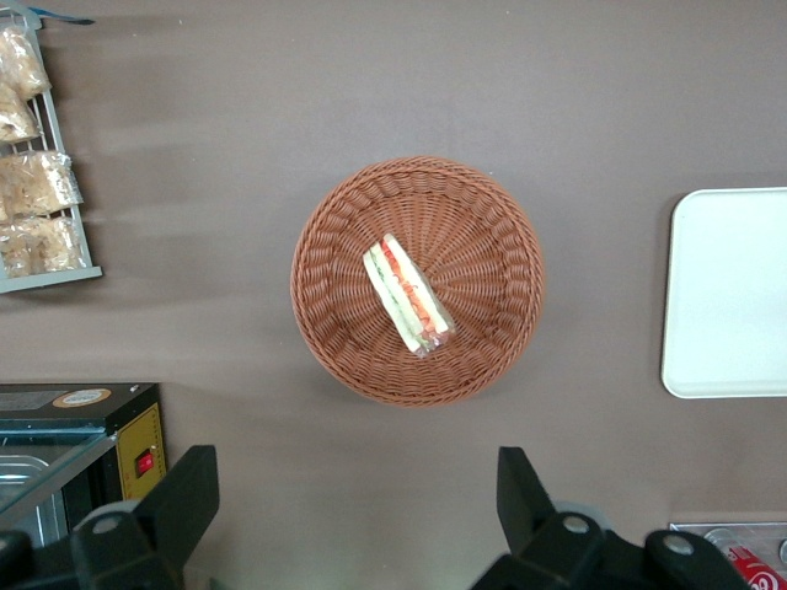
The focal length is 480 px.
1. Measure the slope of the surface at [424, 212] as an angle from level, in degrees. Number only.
1
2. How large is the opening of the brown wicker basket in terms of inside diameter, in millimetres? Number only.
275
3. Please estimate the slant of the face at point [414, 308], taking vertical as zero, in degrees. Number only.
49
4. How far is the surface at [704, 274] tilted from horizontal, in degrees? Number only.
1
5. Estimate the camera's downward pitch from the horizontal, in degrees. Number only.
81
